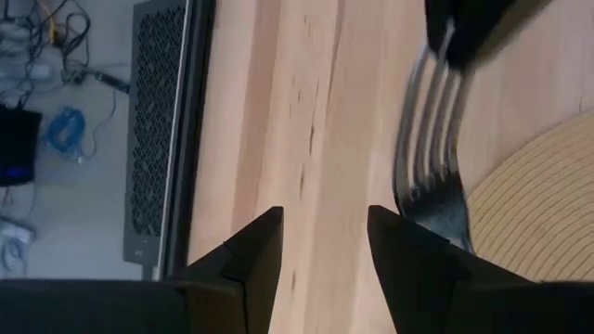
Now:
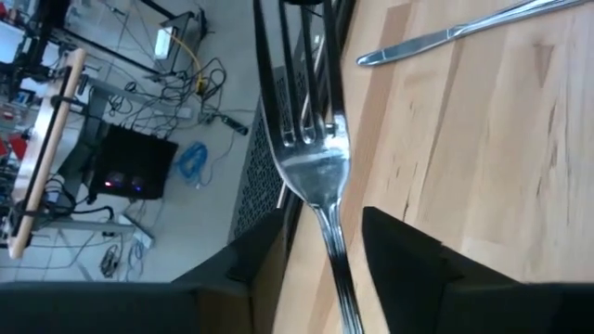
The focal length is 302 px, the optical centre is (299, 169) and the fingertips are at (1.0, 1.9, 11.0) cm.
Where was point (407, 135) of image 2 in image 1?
[305, 55]
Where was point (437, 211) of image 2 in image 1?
[344, 132]
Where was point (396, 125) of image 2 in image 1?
[292, 45]
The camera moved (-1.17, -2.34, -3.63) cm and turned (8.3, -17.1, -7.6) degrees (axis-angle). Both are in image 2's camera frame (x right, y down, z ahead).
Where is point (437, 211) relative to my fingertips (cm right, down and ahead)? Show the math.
Same point in image 1: (344, 132)
Lens distortion: small
With the camera's turn undone = (344, 132) rotated by (-8.3, 17.1, 7.6) degrees = (445, 188)
Shift in y = 188 − 211 = -23 px
Pixels from centre = 188 − 169 = 19 px
Depth = (focal length × move down − pixels from centre × move ahead) ÷ shift = (302 × (-2.34) − 19 × (-3.63)) ÷ (-23) = (-706.68 − (-68.97)) ÷ (-23) = -637.71 ÷ (-23) = 27.7 cm
Right of the camera ≈ 12.8 cm
Down from the camera ≈ 3.9 cm
From the fingertips = (right, down, depth) − fingertips = (12.8, 3.9, 27.7) − (1.0, 1.9, 11.0) = (11.8, 2.0, 16.7) cm
Is that point where the fingertips would close? no
